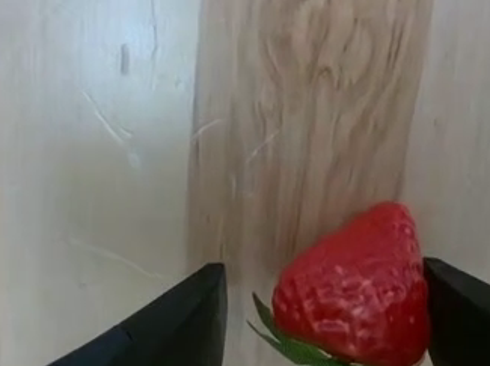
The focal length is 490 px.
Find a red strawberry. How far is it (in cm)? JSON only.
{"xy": [352, 288], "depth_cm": 8.6}
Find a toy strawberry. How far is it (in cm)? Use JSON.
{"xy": [349, 321], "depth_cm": 8.4}
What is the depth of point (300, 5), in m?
0.095
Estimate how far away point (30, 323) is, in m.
0.115
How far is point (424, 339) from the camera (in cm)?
8.9
